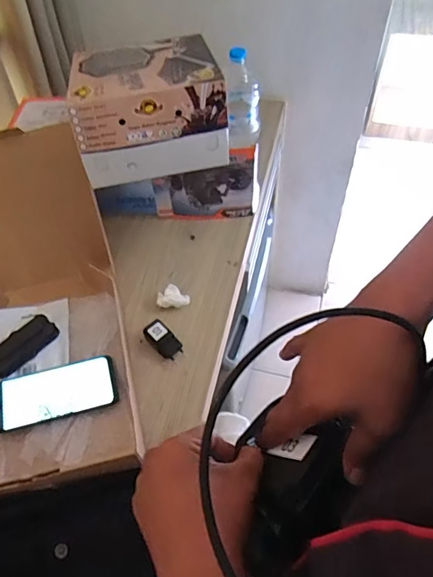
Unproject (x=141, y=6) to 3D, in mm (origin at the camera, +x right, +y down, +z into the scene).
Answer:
(-144, -543, 843)

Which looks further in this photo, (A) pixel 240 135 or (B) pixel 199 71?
(A) pixel 240 135

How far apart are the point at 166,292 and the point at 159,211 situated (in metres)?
0.175

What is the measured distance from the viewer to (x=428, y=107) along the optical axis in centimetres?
172.8

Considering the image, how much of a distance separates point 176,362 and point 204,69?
426 mm

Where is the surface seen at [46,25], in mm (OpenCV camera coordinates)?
(-339, -523, 865)

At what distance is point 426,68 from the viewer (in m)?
1.581

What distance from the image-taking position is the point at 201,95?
0.613 m

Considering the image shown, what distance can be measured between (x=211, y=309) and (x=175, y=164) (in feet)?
0.807

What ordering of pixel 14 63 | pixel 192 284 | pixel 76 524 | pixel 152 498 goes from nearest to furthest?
pixel 152 498 < pixel 76 524 < pixel 192 284 < pixel 14 63

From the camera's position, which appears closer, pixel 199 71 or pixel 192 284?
pixel 199 71

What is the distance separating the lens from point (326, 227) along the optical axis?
133.9 cm

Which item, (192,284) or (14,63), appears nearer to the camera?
(192,284)

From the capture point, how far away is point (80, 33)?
3.110 ft

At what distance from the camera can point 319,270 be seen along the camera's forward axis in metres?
1.474

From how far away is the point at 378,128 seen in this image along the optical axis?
183.3 cm

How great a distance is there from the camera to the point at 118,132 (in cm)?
61.8

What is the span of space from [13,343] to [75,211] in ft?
0.777

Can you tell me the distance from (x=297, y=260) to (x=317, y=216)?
177mm

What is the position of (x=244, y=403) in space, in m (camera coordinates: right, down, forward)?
(0.071, 0.309, 1.279)

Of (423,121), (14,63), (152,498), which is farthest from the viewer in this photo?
(423,121)

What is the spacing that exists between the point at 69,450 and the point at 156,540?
0.342 m

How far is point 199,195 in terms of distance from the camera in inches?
31.30
